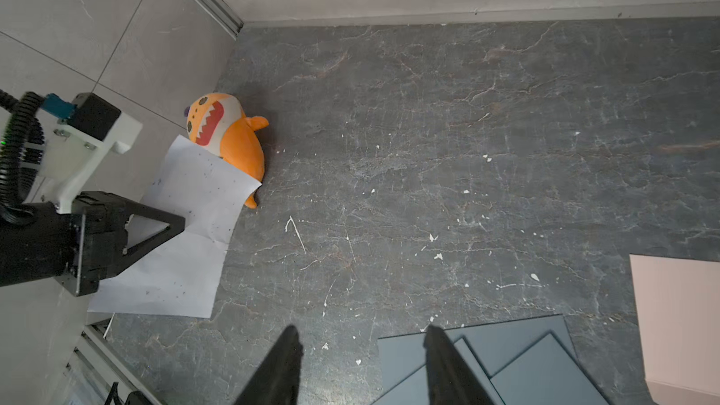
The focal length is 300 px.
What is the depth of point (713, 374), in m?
0.274
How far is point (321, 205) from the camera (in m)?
0.491
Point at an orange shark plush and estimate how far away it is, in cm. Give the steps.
Location: (220, 127)
Endpoints: (191, 105), (261, 147)
Span in the image = √((261 - 191)² + (147 - 105)²) = 82 px
Actual span ≈ 15.0 cm
Depth = focal length × actual span / span in the image = 300 × 15.0 / 82 = 54.9 cm
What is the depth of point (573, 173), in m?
0.365
